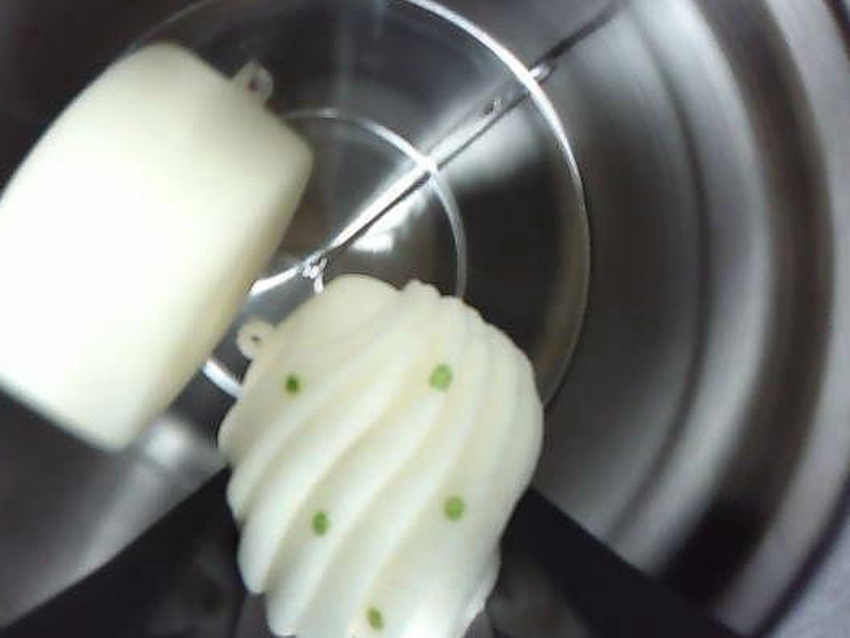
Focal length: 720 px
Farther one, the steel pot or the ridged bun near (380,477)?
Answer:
The steel pot is further.
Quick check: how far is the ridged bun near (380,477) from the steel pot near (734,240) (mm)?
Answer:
That's roughly 72 millimetres.
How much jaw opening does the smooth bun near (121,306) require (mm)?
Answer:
Around 36 millimetres across.
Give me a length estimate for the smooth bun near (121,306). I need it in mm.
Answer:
That's around 57 millimetres.
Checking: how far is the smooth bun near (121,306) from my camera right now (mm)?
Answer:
Somewhere near 103 millimetres.
